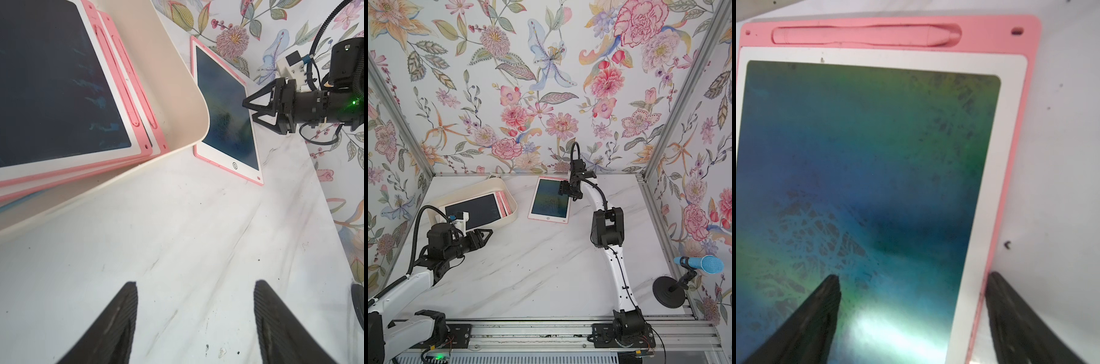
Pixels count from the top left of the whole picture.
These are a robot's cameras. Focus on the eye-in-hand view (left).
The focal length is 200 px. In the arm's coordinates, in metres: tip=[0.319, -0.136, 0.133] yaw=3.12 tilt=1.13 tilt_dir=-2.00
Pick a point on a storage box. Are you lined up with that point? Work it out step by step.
Storage box: pixel (180, 82)
Spot straight below the gripper: (105, 295)
Offset right in the picture ≈ 0.021 m
Offset up in the picture ≈ 0.214 m
Picture right, in the arm's axes = (cos(yaw), sin(yaw)) = (cos(3.12), sin(3.12)) = (-1.000, 0.022)
Picture up, in the arm's axes = (-sin(yaw), cos(yaw)) = (-0.022, -1.000)
Move = offset right × picture right + offset up × picture up = 0.021 × (-1.000, 0.022) + 0.214 × (-0.022, -1.000) = (-0.026, -0.214) m
New position = tip + move = (0.319, -0.136) + (-0.026, -0.214) = (0.293, -0.350) m
Length of the move = √((-0.026)² + (-0.214)²) = 0.216 m
Lined up (within 0.02 m)? 0.216 ≥ 0.02, so no
